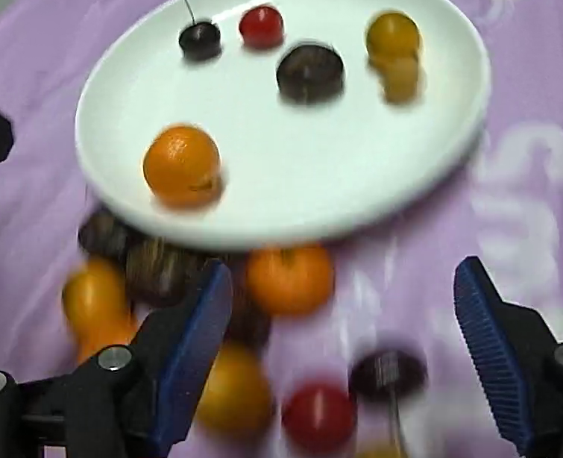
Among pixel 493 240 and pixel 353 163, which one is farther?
pixel 353 163

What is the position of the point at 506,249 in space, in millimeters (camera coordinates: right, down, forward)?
(106, 13, 201)

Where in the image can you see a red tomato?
(261, 26)

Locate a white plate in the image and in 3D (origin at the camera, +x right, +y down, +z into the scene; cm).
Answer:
(107, 104), at (-11.9, -7.8, 28.4)

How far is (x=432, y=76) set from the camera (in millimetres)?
260

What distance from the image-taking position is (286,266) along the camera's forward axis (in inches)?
7.61

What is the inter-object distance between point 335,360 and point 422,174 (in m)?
0.090

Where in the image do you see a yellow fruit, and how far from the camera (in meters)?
[394,35], 0.254 meters

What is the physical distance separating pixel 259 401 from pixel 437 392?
72 mm

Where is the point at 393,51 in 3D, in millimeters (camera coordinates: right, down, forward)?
(67, -107, 257)

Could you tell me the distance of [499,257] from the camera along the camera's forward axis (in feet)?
0.655

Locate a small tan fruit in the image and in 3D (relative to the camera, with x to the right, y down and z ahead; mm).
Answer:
[401,78], at (71, -88, 254)

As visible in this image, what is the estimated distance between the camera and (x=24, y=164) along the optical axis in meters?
0.299

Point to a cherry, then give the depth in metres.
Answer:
[200, 39], 0.301 metres

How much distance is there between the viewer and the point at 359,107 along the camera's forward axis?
26.5 cm

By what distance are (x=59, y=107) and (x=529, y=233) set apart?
341 mm

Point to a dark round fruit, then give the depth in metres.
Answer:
(309, 71), 0.257 metres

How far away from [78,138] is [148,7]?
8.75 inches

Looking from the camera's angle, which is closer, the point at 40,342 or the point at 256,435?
the point at 256,435

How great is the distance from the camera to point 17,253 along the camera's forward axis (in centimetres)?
25.5

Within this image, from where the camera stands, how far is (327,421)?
0.158 metres

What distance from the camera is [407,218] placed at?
0.225m

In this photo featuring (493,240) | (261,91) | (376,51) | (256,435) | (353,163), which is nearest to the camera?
(256,435)
